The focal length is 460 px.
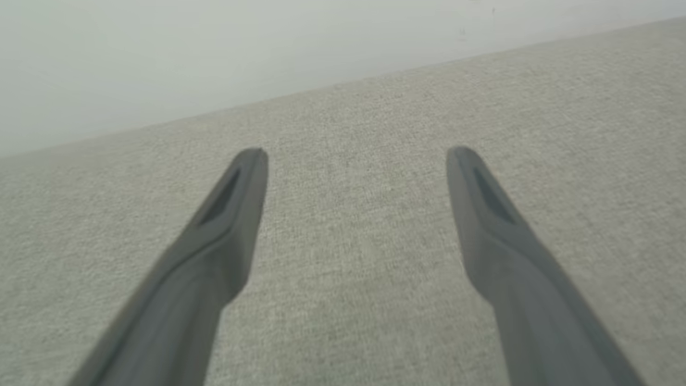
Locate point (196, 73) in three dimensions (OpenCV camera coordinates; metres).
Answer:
(-0.161, -0.132, 0.498)

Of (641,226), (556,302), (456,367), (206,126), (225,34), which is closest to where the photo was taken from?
(556,302)

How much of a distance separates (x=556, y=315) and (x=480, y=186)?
0.102 feet

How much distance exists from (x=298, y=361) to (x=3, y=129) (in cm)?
51.9

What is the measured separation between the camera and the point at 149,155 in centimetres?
29.7

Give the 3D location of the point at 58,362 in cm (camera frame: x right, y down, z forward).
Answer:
(-10.1, 6.0, 17.5)

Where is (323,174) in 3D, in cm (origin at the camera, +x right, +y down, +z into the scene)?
(-1.0, -1.0, 23.5)

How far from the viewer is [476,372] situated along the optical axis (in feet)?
0.469

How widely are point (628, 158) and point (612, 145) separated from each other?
0.012m

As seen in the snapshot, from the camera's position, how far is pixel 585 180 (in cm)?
19.4

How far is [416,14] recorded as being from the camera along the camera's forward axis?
0.490 metres

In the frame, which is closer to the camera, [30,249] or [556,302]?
[556,302]

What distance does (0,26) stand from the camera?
0.445 meters

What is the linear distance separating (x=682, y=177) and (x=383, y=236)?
0.131 m

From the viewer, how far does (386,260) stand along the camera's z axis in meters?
0.182

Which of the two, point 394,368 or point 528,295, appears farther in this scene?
point 394,368

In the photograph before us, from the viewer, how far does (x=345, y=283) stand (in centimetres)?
17.7

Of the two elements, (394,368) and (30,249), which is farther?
(30,249)

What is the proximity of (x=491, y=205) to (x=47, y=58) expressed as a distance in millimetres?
528

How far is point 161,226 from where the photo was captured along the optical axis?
22.7 centimetres

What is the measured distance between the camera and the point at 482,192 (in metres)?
0.089

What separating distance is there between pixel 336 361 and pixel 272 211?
85 mm

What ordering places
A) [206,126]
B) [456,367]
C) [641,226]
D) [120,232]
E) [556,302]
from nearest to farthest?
1. [556,302]
2. [456,367]
3. [641,226]
4. [120,232]
5. [206,126]
